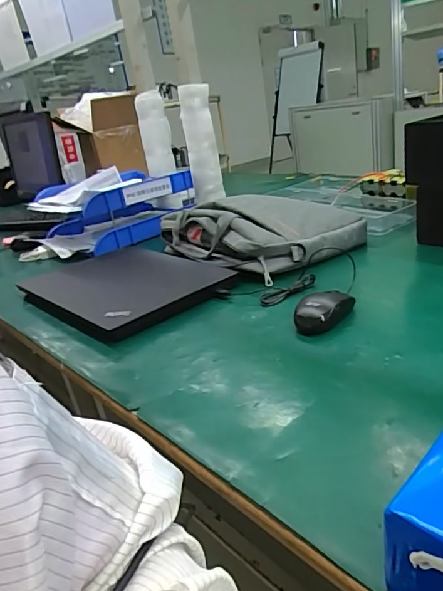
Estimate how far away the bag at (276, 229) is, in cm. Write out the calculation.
Endpoints: (160, 226), (366, 243)
Real size: about 44.2 cm
Apparent size = sqrt((366 - 160)^2 + (243 - 226)^2) = 207 px
Focal length: about 440 px
Depth = focal length * real size / apparent size = 440 * 44.2 / 207 = 94.0 cm
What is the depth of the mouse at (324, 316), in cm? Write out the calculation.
Endpoints: (293, 318), (354, 305)
Real size: about 8.9 cm
Apparent size = sqrt((354 - 293)^2 + (318 - 305)^2) = 62 px
Depth = focal length * real size / apparent size = 440 * 8.9 / 62 = 63.2 cm
